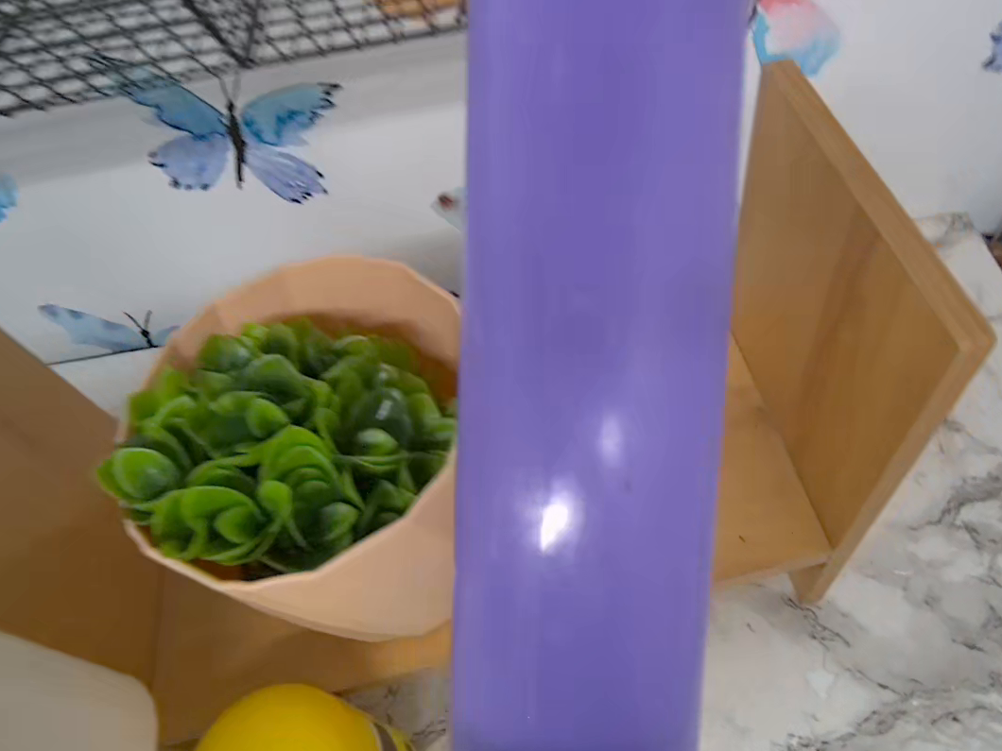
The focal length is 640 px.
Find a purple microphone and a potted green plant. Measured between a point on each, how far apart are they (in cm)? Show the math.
Purple microphone: pixel (589, 363), depth ≈ 6.8 cm
Potted green plant: pixel (285, 452), depth ≈ 21.1 cm
Gap across the image ≈ 9.2 cm
Depth gap = 21.1 - 6.8 = 14.3 cm
Straight-line distance = √(gap across the image² + depth gap²) = √(9.2² + 14.3²) = 17.0 cm
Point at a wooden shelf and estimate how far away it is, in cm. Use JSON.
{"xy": [854, 314], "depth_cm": 23.8}
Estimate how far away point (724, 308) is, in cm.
7.5
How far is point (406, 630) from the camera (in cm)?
28.8
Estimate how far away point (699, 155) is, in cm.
6.9
